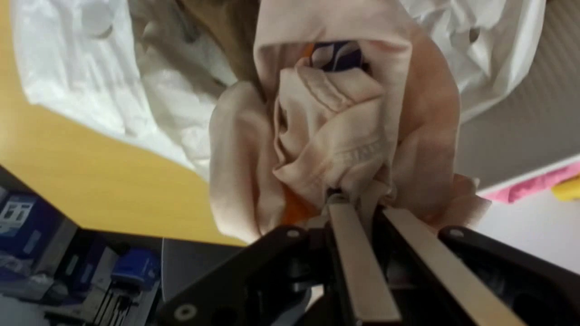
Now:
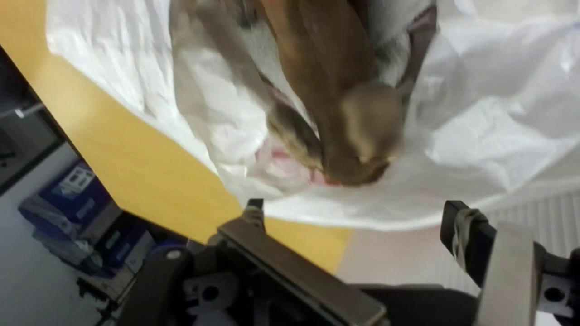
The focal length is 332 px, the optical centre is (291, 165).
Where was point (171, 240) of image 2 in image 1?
[135, 249]
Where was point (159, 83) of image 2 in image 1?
[135, 108]
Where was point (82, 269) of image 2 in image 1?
[46, 302]
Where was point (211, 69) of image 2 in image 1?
[173, 86]
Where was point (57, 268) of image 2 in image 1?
[18, 310]
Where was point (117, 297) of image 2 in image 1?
[93, 318]
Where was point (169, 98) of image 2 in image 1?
[147, 119]
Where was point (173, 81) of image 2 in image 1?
[148, 105]
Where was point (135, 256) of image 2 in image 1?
[101, 274]
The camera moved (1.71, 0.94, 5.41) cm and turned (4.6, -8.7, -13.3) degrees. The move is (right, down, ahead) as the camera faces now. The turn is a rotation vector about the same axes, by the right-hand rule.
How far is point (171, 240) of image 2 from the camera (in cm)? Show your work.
In image 1: (135, 249)
Lens distortion: small
Without the rotation = (135, 249) rotated by (-4.6, 8.7, 13.3) degrees = (173, 240)
Shift in x = 173 - 171 = 2 px, too small to triangulate
Estimated depth ≈ 464.5 cm
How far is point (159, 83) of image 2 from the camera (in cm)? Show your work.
In image 1: (135, 108)
Lens distortion: small
Without the rotation = (135, 108) rotated by (-4.6, 8.7, 13.3) degrees = (207, 111)
Shift in x = 207 - 159 = 48 px
Pixels from centre = 207 - 291 = -84 px
Depth = (focal length * move right - pixels from centre * move ahead) / shift = (332 * 1.71 - (-84) * 5.41) / 48 = (567.72 - (-454.44)) / 48 = 1022.16 / 48 = 21.3 cm
